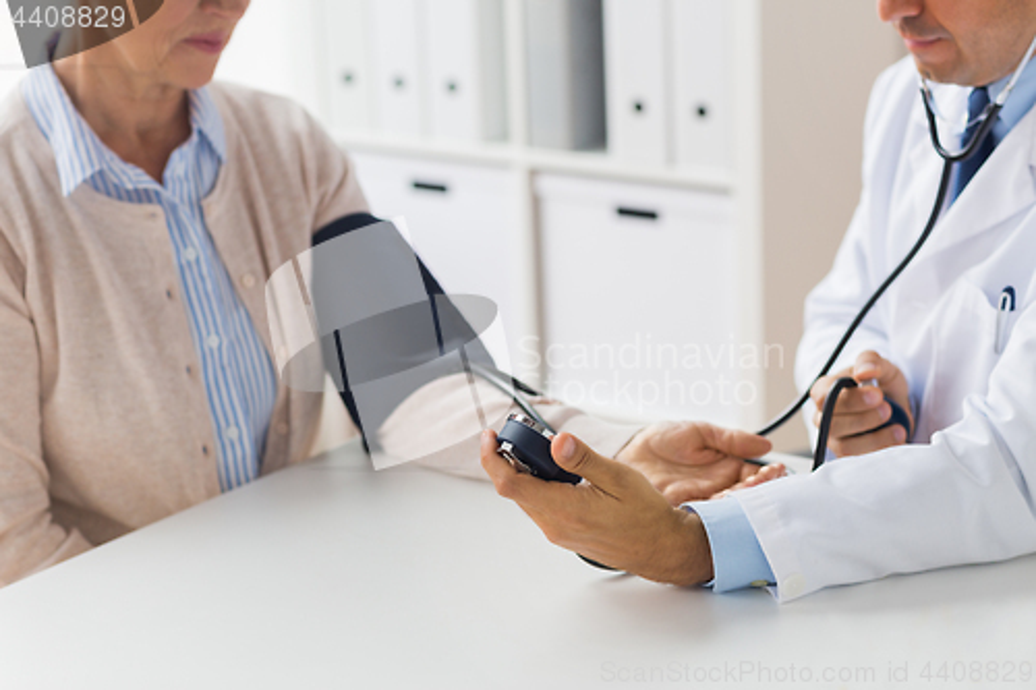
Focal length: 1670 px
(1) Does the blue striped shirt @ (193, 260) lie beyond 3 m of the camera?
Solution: no
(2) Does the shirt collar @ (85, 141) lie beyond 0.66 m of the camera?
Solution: yes
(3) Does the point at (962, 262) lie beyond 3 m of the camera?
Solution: no
